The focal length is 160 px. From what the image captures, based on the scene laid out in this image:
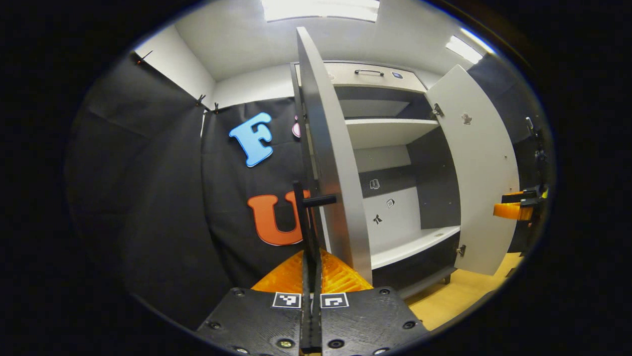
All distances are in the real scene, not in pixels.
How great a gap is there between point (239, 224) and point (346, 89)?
73.0 cm

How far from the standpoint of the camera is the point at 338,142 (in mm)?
132

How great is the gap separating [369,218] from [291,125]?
66.3cm

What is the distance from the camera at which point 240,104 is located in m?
0.836

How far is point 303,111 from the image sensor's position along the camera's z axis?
336 mm

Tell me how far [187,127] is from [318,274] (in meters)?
0.881

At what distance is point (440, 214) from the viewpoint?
1.666 ft

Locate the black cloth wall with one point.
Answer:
(162, 199)

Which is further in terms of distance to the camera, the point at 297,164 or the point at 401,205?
the point at 297,164

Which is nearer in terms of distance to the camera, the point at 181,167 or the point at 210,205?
the point at 181,167

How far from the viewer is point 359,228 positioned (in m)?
0.121

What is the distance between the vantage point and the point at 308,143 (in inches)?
12.83

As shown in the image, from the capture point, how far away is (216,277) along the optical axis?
0.470m

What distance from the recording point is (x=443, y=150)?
451 mm

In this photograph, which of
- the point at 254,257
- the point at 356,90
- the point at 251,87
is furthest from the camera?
the point at 251,87

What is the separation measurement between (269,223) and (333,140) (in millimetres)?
642

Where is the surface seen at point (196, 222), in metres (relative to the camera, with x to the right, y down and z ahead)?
(-0.511, 0.214, 0.524)

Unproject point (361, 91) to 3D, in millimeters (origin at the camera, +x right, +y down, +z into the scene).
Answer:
(144, -312, 424)
